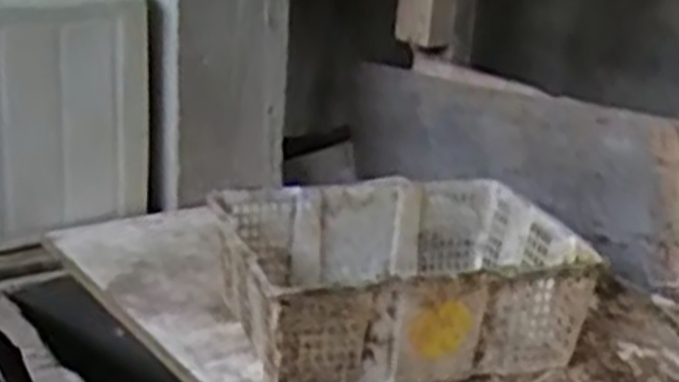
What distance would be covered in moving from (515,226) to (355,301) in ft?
1.38

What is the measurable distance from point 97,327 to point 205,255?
8.34 inches

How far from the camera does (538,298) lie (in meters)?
1.34

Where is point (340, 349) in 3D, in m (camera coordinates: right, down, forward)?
(0.001, 0.195, 1.252)

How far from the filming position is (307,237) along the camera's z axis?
60.53 inches

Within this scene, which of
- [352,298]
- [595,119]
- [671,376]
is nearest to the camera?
[352,298]

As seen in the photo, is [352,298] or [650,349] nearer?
[352,298]

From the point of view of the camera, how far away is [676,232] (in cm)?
164.3

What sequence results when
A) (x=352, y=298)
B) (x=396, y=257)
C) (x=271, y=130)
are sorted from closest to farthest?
(x=352, y=298) < (x=396, y=257) < (x=271, y=130)

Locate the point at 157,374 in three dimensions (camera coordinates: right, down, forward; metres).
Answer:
(-0.301, 0.304, 1.681)

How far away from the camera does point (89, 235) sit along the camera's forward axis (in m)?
1.69

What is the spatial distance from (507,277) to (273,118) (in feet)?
2.65

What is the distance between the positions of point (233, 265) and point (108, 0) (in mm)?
662

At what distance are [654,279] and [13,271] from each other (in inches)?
41.27

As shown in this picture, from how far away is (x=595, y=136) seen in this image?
1812 mm

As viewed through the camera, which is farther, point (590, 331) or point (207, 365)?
point (590, 331)

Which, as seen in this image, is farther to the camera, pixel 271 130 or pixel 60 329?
pixel 271 130

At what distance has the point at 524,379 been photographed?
135.0 centimetres

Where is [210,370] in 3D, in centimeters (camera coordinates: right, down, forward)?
(-17.0, 23.6, 133.9)

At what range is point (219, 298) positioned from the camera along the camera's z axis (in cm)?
149.9

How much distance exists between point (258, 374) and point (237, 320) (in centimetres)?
16.8

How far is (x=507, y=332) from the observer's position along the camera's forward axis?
1.33 meters

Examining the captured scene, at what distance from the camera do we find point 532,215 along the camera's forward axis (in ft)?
5.04
